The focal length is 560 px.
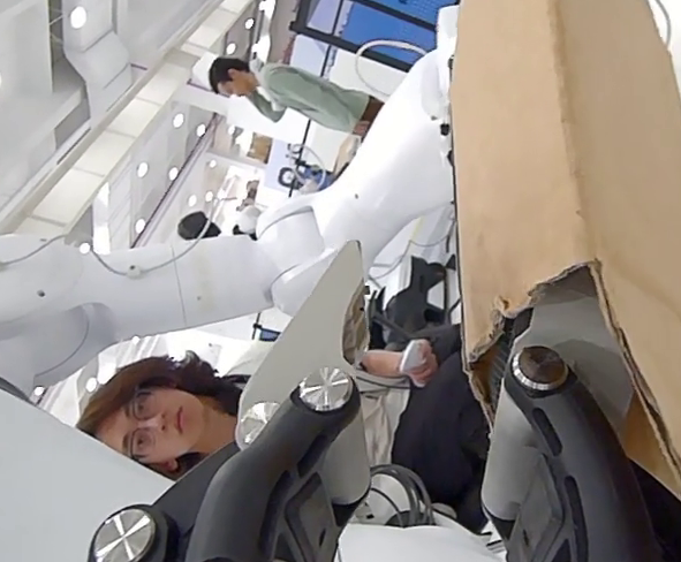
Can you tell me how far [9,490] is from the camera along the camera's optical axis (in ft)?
1.274

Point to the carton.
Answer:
(580, 112)

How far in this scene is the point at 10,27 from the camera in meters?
4.021

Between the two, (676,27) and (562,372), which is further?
(676,27)

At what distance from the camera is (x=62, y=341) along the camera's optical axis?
0.551 m

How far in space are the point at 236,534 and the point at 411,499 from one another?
0.671 metres

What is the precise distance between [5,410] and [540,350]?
42.7 cm

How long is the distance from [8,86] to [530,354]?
496.1cm

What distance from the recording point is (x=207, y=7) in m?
5.580

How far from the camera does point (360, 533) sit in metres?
0.494

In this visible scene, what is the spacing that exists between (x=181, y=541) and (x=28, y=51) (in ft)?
16.373

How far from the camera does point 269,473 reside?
3.22 inches

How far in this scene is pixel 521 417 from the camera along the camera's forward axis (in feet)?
0.280

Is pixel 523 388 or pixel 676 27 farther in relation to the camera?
pixel 676 27

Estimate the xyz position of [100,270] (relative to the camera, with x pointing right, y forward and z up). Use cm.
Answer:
(-22.4, 56.7, 1.1)

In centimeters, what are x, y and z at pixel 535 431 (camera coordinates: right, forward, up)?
(2.9, 8.3, -2.3)

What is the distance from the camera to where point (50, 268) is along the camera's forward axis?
53.5 centimetres
